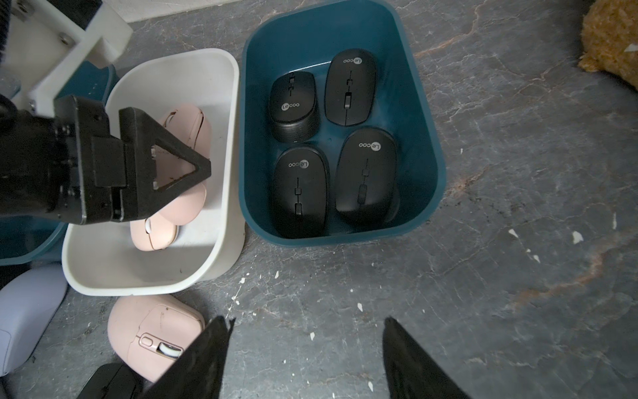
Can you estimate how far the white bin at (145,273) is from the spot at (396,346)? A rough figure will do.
0.27 m
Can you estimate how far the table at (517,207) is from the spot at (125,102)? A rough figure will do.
0.43 m
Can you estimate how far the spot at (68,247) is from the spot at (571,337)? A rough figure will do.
0.43 m
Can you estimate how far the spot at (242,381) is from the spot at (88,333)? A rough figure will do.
0.19 m
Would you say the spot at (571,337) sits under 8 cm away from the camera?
Nope
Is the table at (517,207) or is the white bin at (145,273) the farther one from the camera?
The white bin
